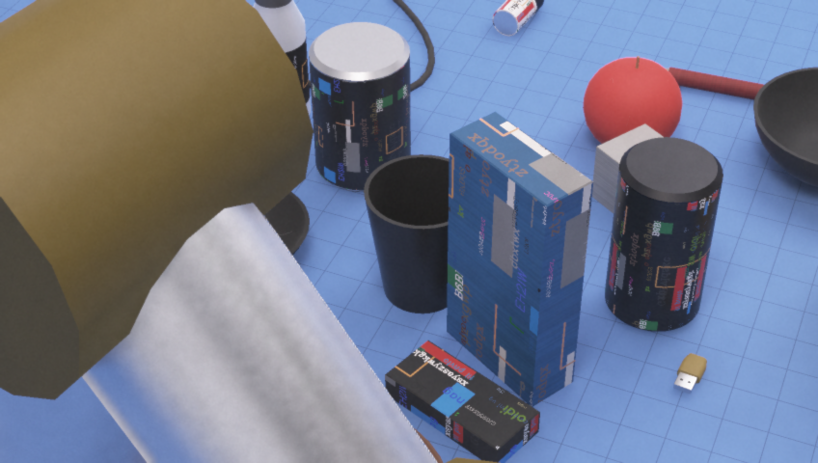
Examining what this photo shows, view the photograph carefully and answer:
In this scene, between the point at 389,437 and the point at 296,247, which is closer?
the point at 389,437

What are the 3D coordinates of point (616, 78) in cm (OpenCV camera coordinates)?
(15.8, -11.6, 107.1)

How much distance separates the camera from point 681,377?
3.020 ft

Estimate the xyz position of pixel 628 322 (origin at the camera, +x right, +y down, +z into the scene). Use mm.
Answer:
(149, 62, 960)

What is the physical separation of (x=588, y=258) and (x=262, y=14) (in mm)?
310

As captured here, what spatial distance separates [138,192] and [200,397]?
7.4cm

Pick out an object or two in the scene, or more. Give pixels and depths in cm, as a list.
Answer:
- box (462, 403): 88.6 cm
- can (662, 232): 89.8 cm

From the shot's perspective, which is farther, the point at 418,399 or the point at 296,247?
the point at 296,247

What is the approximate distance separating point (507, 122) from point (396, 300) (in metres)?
0.177

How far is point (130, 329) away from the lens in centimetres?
45.8

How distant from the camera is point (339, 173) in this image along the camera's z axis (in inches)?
41.89

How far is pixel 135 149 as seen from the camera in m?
0.439

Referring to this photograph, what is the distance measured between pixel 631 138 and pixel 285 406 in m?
0.624

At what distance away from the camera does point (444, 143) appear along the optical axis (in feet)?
3.678

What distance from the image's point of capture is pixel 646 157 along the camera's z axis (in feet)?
2.981

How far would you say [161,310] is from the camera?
0.456 meters

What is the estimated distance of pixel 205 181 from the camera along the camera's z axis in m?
0.460
